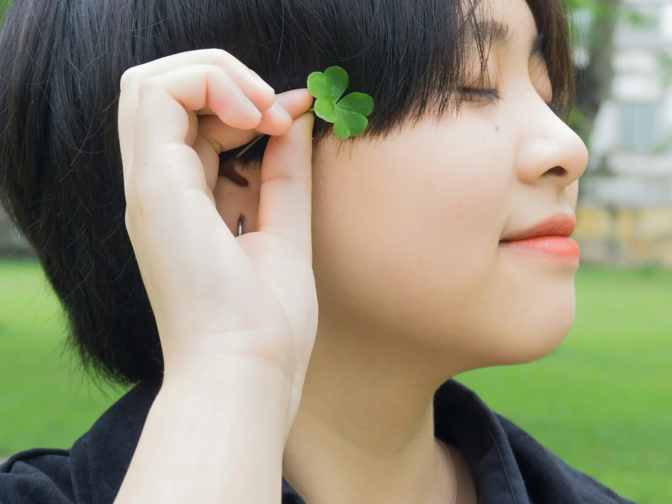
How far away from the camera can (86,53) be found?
4.86ft

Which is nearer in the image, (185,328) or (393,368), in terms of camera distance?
(185,328)

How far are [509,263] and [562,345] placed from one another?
12.8 m

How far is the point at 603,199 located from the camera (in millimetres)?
33111

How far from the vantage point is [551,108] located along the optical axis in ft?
5.70

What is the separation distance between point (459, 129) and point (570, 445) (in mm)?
6561

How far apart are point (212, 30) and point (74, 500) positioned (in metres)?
0.59

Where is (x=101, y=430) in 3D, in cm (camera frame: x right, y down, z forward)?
(-29, 22, 151)

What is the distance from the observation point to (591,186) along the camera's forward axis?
107ft

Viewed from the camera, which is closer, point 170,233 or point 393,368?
point 170,233

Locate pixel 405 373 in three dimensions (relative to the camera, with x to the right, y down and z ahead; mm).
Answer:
(89, 156, 1535)

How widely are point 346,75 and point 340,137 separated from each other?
0.24 ft

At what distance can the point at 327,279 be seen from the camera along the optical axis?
1.46 metres

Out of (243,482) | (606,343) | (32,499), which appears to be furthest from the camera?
(606,343)

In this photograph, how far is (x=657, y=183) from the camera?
3496cm

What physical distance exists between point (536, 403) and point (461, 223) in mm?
8134

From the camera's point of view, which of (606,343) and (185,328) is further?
(606,343)

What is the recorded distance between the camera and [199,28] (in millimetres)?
1424

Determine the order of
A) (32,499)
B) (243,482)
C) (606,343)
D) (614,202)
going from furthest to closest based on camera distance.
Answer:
(614,202) → (606,343) → (32,499) → (243,482)

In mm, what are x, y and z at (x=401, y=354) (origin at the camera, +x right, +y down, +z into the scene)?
(83, 128, 1505)

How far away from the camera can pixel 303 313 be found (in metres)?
1.30

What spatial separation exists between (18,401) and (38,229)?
27.2 ft

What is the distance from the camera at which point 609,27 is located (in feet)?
51.9
